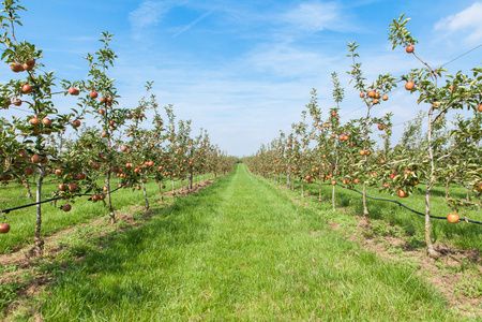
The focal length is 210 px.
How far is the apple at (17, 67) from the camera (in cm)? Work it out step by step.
Endpoints: (9, 67), (23, 67)
True span: about 20.5 cm
Span in pixels = 23 - 9 = 14 px
Distance from the camera = focal length * true span / span in pixels = 210 * 20.5 / 14 = 307.5 cm
